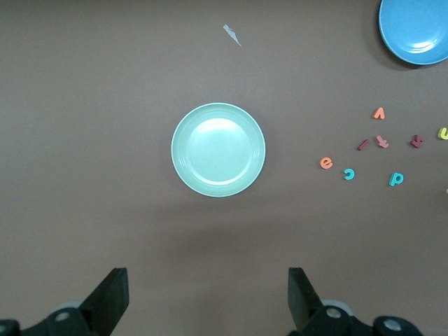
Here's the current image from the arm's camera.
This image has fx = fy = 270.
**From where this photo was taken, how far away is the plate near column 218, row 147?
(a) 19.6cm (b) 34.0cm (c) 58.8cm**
(c)

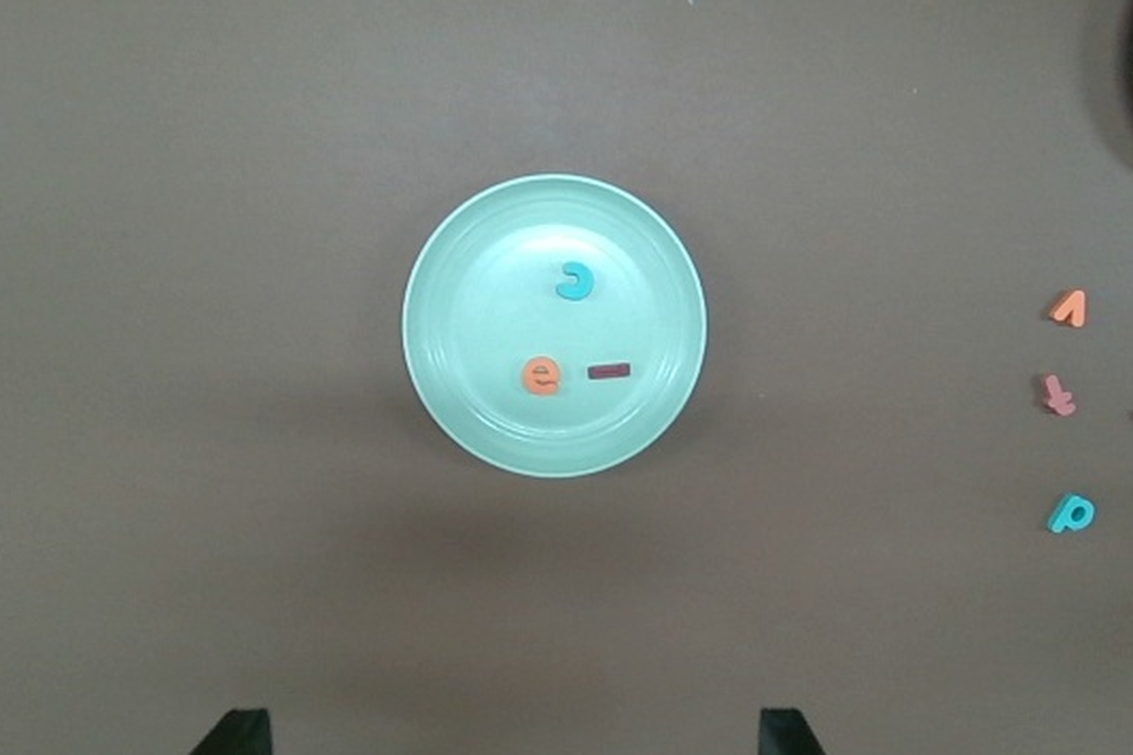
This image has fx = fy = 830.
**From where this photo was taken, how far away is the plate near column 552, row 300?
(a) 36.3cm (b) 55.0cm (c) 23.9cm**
(b)

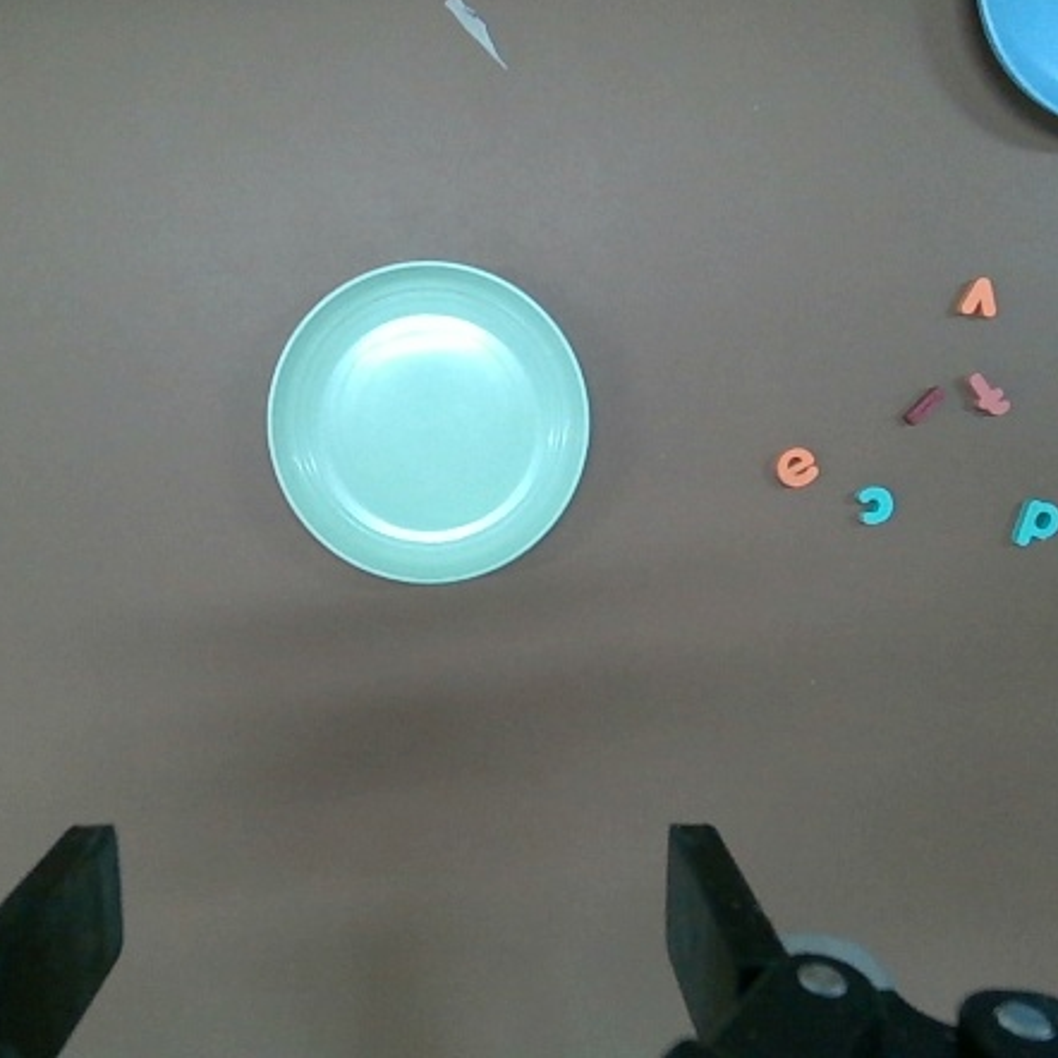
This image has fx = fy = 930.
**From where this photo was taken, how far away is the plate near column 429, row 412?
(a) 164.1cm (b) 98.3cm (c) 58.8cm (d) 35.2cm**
(c)

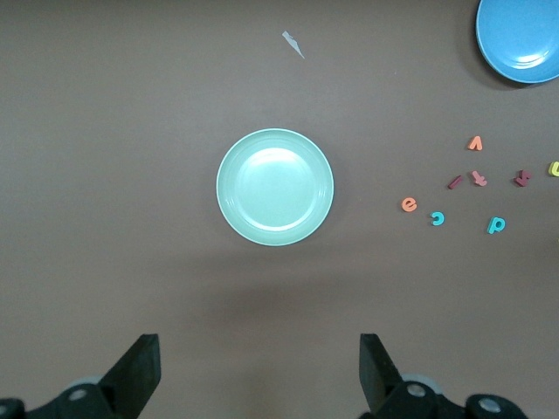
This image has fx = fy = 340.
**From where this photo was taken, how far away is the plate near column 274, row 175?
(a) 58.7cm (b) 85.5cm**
(a)

